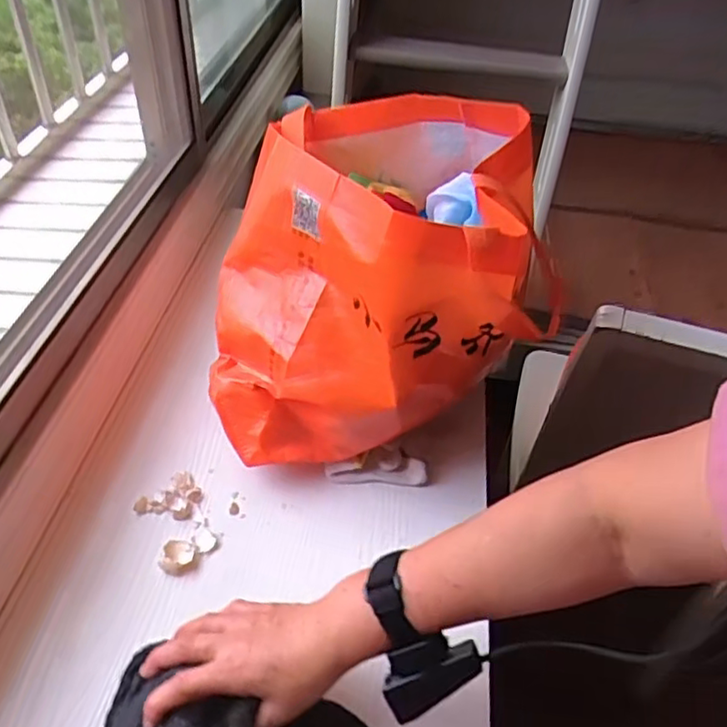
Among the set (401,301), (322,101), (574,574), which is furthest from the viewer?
(322,101)

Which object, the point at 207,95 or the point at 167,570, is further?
the point at 207,95

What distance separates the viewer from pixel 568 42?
1035 millimetres

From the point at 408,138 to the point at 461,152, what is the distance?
0.212 feet

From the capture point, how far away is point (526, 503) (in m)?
0.425

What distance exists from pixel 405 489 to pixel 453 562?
0.248 meters

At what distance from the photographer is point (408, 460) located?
687mm

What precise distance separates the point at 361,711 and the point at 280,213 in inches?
17.13

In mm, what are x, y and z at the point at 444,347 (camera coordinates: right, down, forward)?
(71, -14, 562)

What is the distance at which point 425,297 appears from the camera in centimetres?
52.0

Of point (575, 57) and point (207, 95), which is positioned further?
point (207, 95)

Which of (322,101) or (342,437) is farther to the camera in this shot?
(322,101)

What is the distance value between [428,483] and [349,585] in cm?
23.4

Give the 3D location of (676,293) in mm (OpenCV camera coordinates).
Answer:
(846, -188, 1732)

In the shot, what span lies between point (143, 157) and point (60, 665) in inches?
27.78

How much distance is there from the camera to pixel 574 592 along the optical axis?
0.414m

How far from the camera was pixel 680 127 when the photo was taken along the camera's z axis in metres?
1.860

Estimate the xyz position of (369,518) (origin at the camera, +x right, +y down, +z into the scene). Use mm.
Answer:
(7, 161, 669)

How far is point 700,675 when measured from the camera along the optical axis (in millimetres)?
1046

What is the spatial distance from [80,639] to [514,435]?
111.0 cm

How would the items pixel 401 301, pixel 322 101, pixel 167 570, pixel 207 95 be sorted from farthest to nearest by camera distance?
pixel 322 101 > pixel 207 95 > pixel 167 570 > pixel 401 301

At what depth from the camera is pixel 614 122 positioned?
1796 millimetres

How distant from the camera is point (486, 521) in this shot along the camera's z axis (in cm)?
43.6
